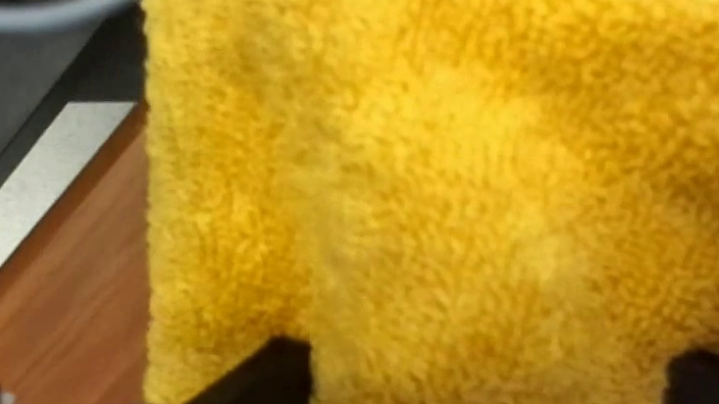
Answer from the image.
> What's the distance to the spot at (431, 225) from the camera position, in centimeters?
12.1 centimeters
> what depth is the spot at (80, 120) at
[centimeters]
19.6 centimeters
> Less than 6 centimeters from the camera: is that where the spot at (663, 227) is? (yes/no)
no
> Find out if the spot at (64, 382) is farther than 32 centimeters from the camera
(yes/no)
no
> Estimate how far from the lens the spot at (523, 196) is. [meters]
0.123 meters
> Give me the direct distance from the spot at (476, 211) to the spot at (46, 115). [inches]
5.2 inches
